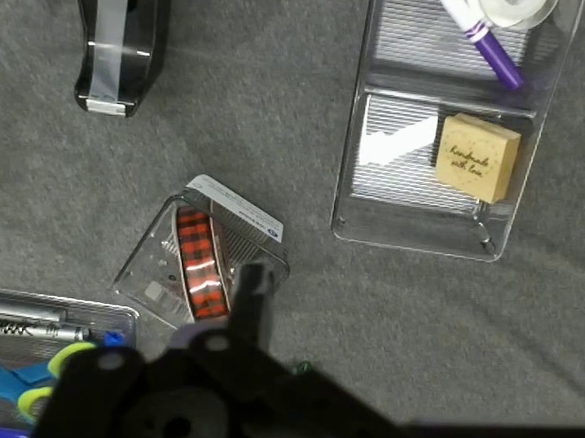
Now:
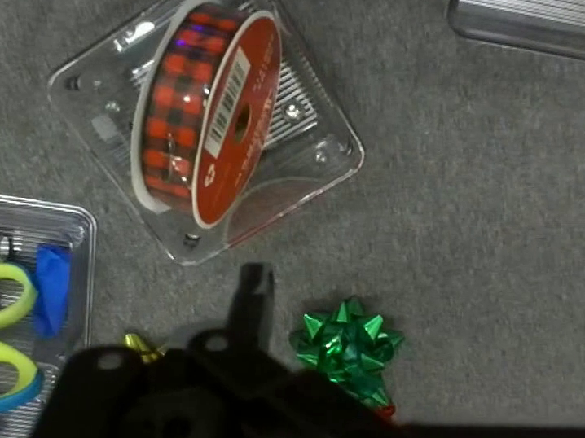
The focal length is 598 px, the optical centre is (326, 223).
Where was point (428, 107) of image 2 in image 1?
[343, 252]
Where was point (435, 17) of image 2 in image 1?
[342, 201]
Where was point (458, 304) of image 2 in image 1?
[374, 368]
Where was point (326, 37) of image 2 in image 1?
[274, 213]
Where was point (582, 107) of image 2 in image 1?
[445, 252]
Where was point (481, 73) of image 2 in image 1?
[375, 233]
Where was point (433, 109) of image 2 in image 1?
[346, 253]
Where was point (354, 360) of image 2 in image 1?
hidden
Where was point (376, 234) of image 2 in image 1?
[315, 325]
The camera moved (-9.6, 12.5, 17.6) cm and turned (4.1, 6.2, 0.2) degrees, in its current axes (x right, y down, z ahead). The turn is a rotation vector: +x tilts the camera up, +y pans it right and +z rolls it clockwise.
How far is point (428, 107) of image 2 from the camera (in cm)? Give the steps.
Match in image 1: (343, 252)
Lens distortion: small
Without the rotation = (343, 252) rotated by (-4.1, -6.2, -0.2) degrees = (278, 295)
Shift in y = 295 - 107 = 188 px
Pixels from centre = 295 - 223 = 72 px
Depth = (focal length · move down - pixels from centre · move ahead) / shift = (598 · 12.5 - 72 · 17.6) / 188 = (7475 - 1267.2) / 188 = 6207.8 / 188 = 33.0 cm
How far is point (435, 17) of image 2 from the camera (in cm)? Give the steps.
Match in image 1: (342, 201)
Lens distortion: small
Without the rotation = (342, 201) rotated by (-4.1, -6.2, -0.2) degrees = (277, 244)
Shift in y = 244 - 17 = 227 px
Pixels from centre = 244 - 223 = 21 px
Depth = (focal length · move down - pixels from centre · move ahead) / shift = (598 · 12.5 - 21 · 17.6) / 227 = (7475 - 369.6) / 227 = 7105.4 / 227 = 31.3 cm
